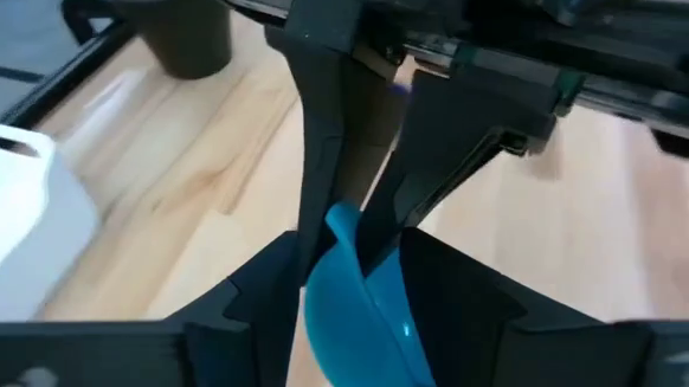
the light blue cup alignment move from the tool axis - 0.3 cm right and 1.8 cm down.
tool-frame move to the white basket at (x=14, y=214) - 27.4 cm left, 8.9 cm down and 20.5 cm forward.
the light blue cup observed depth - 10.7 cm.
